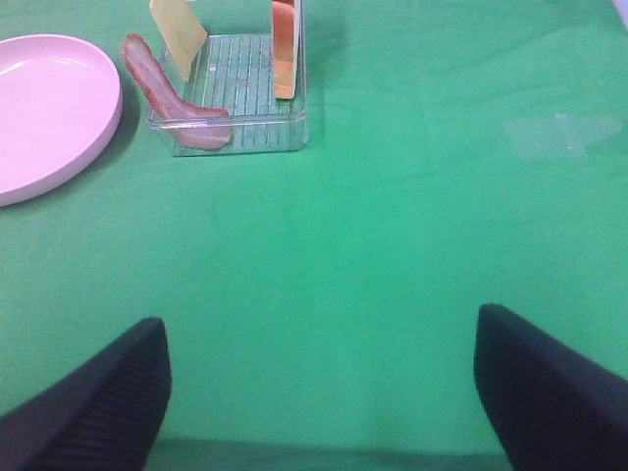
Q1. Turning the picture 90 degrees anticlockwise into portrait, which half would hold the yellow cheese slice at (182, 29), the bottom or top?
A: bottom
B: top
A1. A

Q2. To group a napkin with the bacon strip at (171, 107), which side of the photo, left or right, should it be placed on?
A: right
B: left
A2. B

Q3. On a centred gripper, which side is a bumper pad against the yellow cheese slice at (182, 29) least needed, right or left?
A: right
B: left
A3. A

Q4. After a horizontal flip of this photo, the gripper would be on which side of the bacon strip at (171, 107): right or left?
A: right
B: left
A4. B

